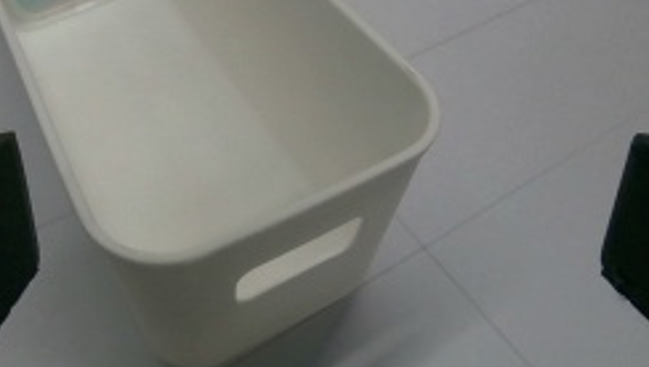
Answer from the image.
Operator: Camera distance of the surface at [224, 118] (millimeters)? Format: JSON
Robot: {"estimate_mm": 274}
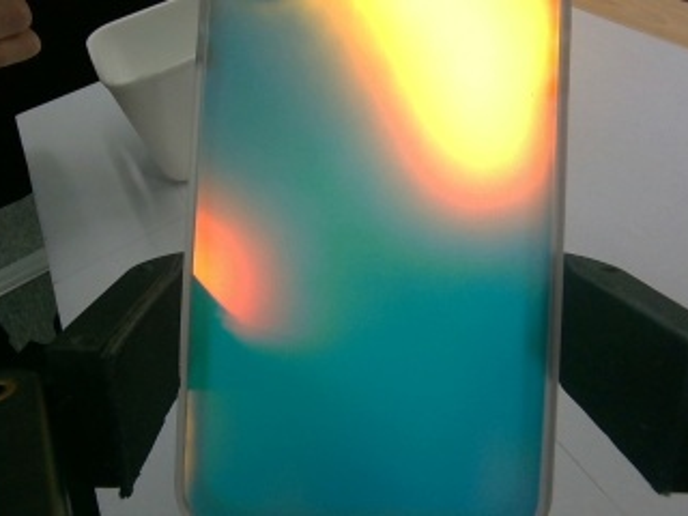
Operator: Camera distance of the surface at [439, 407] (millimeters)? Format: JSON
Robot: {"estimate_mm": 79}
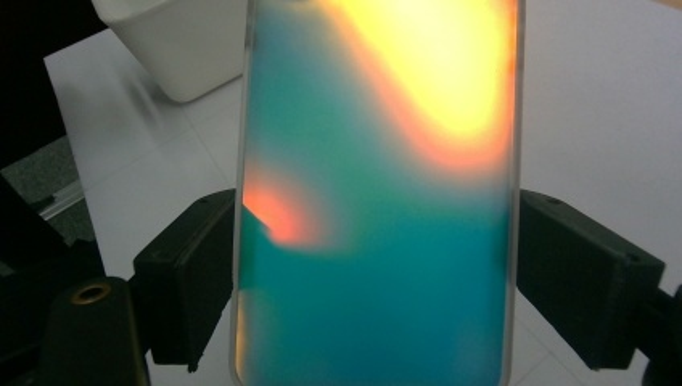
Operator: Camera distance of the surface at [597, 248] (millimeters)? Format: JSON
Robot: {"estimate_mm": 64}
